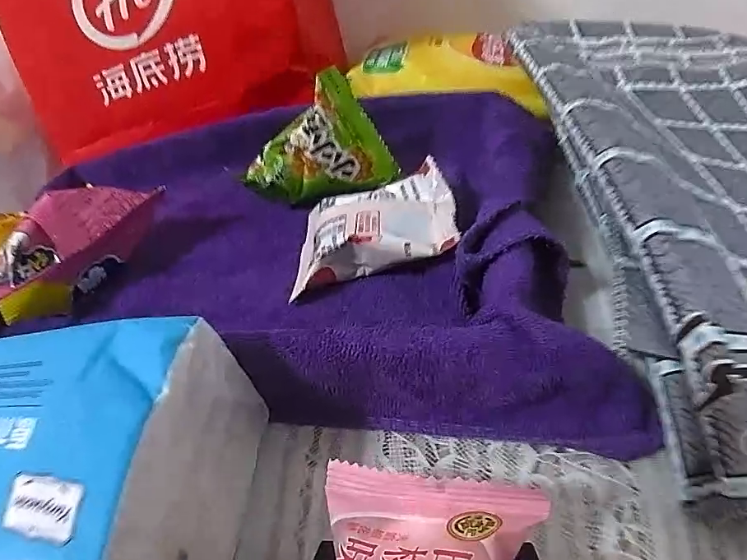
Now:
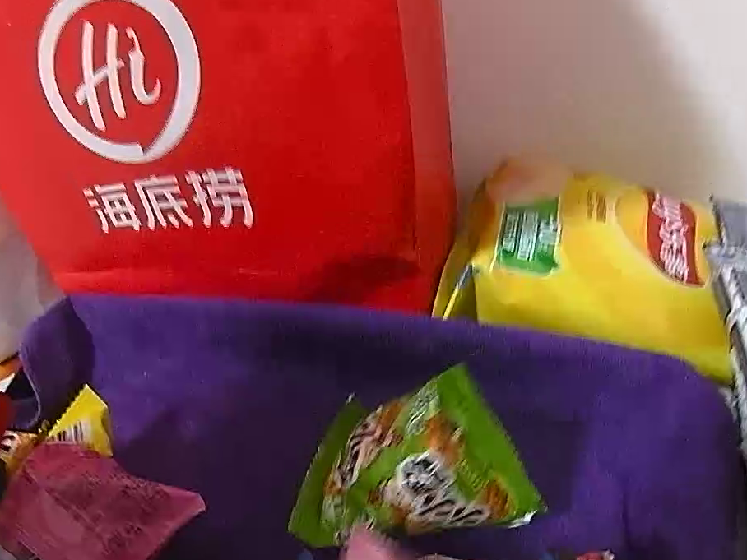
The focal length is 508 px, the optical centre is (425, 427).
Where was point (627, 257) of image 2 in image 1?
[456, 59]
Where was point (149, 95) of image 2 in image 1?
[144, 2]
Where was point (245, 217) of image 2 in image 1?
[200, 65]
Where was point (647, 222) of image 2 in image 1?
[472, 42]
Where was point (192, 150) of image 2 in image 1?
[169, 30]
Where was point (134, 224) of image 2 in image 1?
[127, 93]
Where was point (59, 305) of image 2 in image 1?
[64, 172]
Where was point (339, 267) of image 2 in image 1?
[260, 86]
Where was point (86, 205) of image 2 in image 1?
[95, 88]
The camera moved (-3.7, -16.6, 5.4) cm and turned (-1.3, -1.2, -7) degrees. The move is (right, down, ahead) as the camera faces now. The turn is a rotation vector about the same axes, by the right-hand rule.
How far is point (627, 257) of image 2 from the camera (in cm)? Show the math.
In image 1: (456, 59)
Lens distortion: too large to triangulate
Depth by eye ≈ 20.7 cm
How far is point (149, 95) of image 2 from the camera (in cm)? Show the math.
In image 1: (144, 2)
Lens distortion: too large to triangulate
Depth by eye ≈ 13.5 cm
